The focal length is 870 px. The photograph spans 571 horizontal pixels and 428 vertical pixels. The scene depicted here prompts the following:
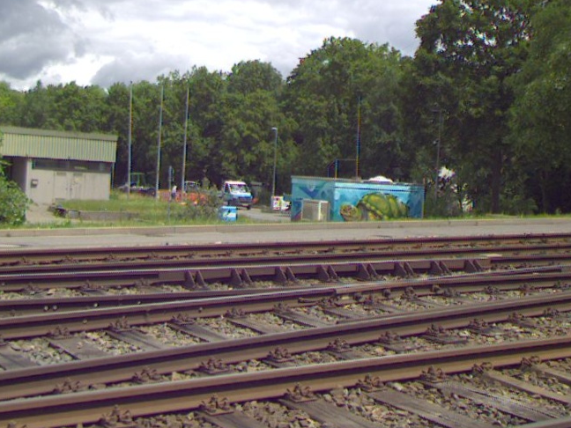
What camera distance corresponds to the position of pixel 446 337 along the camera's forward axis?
24.6ft

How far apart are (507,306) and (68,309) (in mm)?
4169

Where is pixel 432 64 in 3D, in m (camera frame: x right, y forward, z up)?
(6.71, 40.45, 6.66)

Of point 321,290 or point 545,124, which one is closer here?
point 321,290

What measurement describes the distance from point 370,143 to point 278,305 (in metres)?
66.0

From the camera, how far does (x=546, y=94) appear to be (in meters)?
26.8

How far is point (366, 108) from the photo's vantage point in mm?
75231

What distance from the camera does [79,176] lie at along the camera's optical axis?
180 ft

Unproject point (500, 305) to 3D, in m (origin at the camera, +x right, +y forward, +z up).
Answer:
(2.05, 8.57, -0.84)

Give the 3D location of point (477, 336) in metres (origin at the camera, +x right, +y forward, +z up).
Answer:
(1.61, 7.52, -0.99)

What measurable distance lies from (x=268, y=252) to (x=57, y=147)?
4466cm

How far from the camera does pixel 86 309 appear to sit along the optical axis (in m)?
7.24

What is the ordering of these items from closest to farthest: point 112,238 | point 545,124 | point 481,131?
1. point 112,238
2. point 545,124
3. point 481,131

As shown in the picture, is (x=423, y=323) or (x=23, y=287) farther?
(x=23, y=287)

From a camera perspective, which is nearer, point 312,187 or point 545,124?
point 545,124

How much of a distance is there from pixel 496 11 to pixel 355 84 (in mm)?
36458

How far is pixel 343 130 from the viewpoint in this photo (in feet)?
256

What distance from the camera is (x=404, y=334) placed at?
7.50 m

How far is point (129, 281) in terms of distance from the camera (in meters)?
9.55

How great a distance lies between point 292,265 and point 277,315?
2669 mm

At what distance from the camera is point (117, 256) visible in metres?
10.4

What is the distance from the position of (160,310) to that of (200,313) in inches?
15.1

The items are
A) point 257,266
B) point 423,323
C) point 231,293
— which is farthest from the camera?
point 257,266
